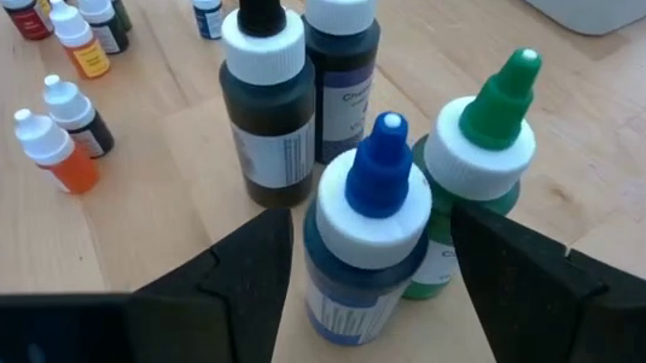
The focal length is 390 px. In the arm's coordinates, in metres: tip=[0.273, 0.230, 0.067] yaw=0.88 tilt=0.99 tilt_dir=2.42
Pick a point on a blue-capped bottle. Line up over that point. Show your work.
Blue-capped bottle: at (364, 235)
Where the gripper would land: (374, 214)
Offset right in the picture ≈ -0.006 m
Offset up in the picture ≈ -0.014 m
Picture right, in the arm's axes = (cos(yaw), sin(yaw)) = (cos(0.88), sin(0.88)) = (0.637, 0.771)
Picture up, in the arm's axes = (-sin(yaw), cos(yaw)) = (-0.771, 0.637)
Move = offset right * picture right + offset up * picture up = -0.006 * (0.637, 0.771) + (-0.014) * (-0.771, 0.637) = (0.007, -0.014) m
Target = tip + move = (0.273, 0.230) + (0.007, -0.014) = (0.280, 0.216) m
Length of the move = sqrt(0.007^2 + (-0.014)^2) = 0.016 m
Lined up to begin with (within 0.02 m)? 0.016 < 0.02, so yes
